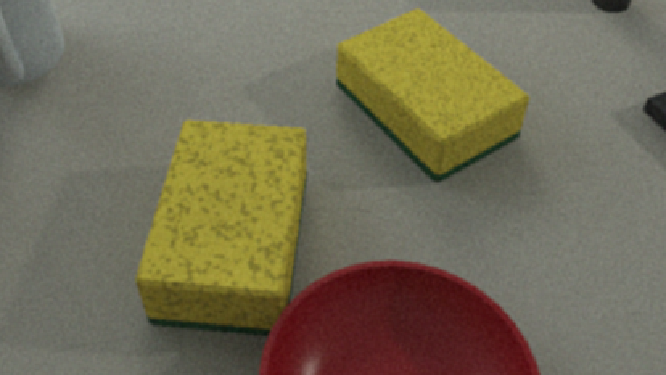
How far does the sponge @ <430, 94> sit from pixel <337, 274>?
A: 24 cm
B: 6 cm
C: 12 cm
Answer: C
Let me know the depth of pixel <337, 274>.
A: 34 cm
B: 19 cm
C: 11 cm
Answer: A
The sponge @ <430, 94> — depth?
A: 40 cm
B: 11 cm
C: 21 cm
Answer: A
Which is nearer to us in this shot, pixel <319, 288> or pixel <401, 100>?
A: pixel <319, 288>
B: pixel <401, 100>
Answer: A
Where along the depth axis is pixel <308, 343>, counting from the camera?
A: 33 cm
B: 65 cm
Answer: A
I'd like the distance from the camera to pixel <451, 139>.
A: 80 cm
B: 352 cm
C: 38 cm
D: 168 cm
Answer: C
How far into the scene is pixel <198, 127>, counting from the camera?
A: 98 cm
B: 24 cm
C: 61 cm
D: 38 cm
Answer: D
